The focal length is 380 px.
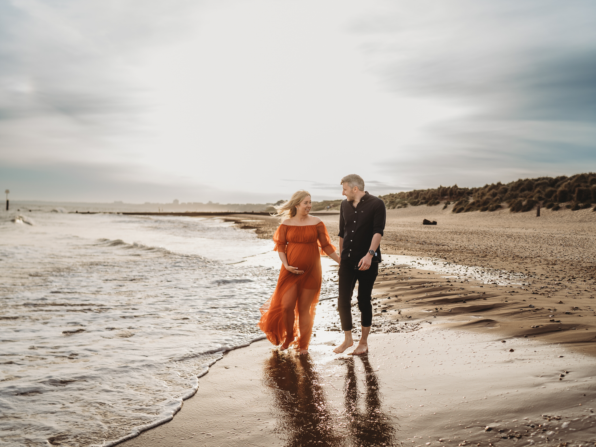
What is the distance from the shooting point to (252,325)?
6.34m

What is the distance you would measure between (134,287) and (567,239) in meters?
16.1

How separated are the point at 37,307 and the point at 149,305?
2.17 metres

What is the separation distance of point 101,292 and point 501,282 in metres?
8.68

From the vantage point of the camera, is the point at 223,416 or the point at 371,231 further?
the point at 371,231

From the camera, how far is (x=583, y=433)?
2.58 meters

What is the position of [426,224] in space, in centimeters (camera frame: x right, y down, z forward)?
(926, 9, 2761)

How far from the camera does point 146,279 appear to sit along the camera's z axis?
1051 centimetres

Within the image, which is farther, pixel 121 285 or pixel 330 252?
pixel 121 285

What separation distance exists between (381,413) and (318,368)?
1.19 meters

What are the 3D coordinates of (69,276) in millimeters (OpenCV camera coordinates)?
(-6527, 1520, 11033)

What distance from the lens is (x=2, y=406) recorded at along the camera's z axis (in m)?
3.73

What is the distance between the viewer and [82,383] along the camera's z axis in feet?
13.7

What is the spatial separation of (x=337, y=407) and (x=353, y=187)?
2.50 m

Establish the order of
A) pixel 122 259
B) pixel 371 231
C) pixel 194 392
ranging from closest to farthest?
pixel 194 392, pixel 371 231, pixel 122 259

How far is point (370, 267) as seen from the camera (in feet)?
15.4

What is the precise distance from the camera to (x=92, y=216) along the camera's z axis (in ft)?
233

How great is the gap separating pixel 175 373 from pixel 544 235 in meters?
17.8

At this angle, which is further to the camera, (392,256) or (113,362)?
(392,256)

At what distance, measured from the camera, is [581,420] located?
2.72 metres

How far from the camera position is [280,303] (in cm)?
504

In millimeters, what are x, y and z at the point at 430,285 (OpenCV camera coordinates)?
(2606, 1222, 7537)

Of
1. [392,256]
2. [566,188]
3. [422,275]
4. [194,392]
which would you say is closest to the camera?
[194,392]
